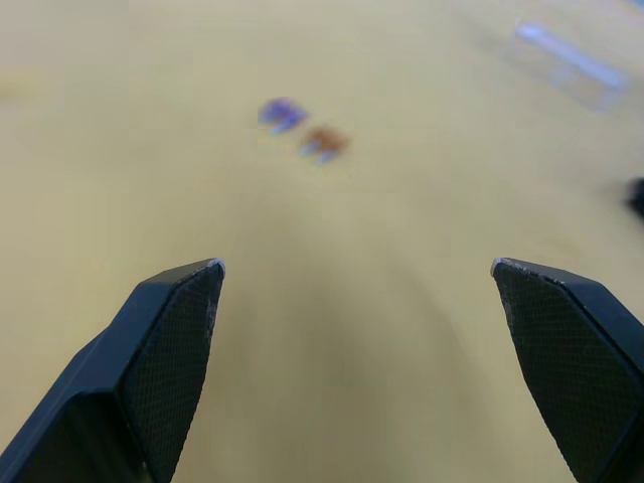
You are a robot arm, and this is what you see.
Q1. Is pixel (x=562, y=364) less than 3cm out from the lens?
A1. no

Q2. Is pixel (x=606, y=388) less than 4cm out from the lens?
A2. no

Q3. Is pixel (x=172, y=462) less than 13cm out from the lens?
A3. yes

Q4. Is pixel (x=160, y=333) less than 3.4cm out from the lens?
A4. no

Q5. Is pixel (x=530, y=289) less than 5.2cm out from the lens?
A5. no

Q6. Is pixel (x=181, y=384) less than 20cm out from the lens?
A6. yes

